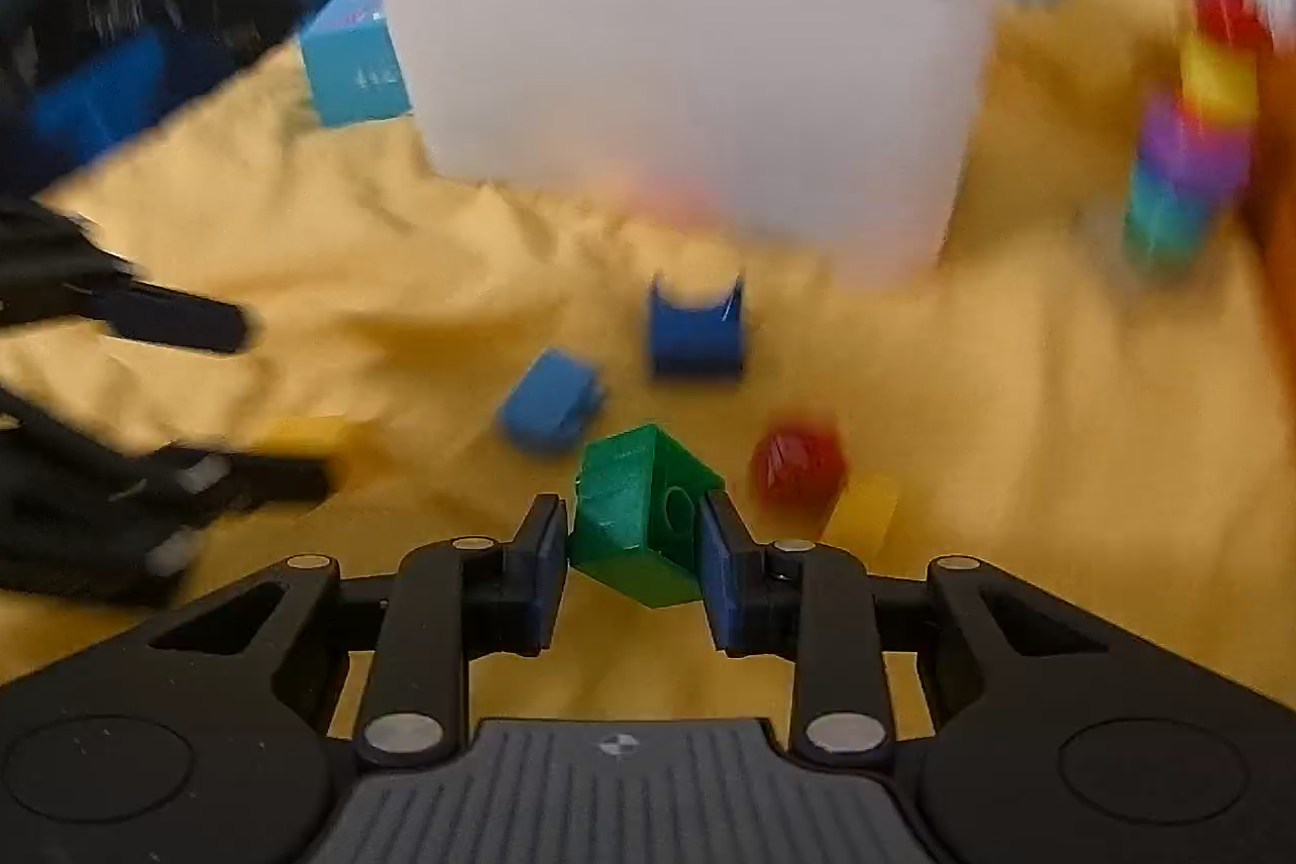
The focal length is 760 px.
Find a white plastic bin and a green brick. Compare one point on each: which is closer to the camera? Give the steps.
White plastic bin: at (737, 29), depth ~ 22.9 cm
Green brick: at (641, 486), depth ~ 13.5 cm
Comparison: 13.5 < 22.9
Closer: green brick
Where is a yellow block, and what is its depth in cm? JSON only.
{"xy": [1219, 80], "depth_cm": 20.2}
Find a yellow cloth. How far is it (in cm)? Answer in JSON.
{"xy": [1101, 440], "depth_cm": 20.9}
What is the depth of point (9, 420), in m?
0.121
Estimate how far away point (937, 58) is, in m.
0.205
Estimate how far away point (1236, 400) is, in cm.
21.0
